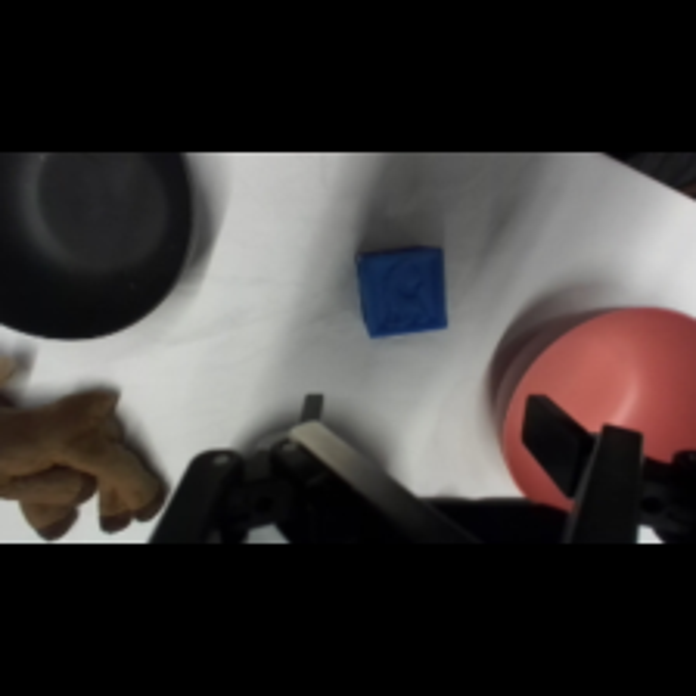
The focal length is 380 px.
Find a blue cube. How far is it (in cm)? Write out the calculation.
Pixel: (402, 290)
Endpoints: (399, 253), (408, 333)
Size in pixels = sqrt((408 - 399)^2 + (333 - 253)^2) = 81 px
Physical size: about 5.5 cm
Depth = focal length * physical size / size in pixels = 380 * 5.5 / 81 = 25.8 cm
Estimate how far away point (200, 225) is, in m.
0.286
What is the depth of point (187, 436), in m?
0.328
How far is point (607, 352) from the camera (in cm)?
31.4
